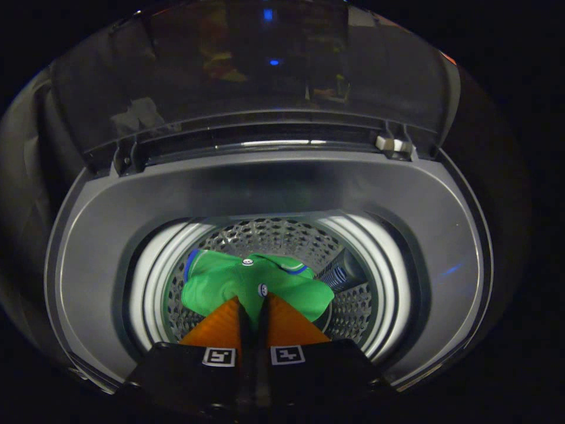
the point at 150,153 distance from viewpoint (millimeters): 133
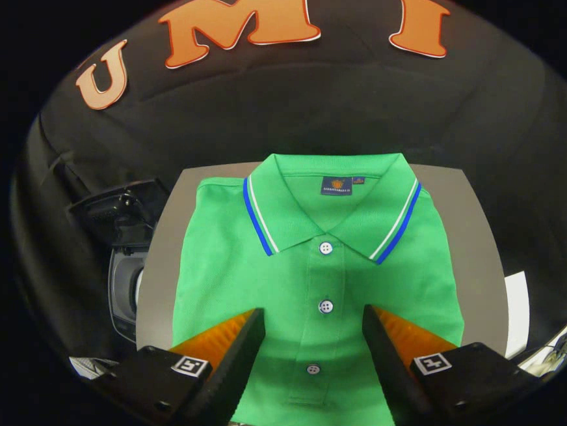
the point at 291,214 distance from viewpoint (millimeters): 169
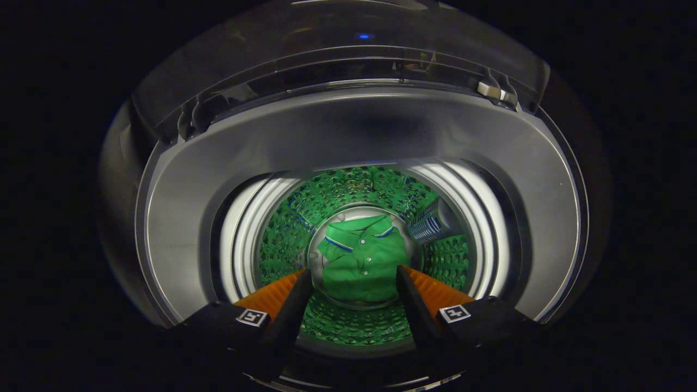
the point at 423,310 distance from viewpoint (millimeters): 76
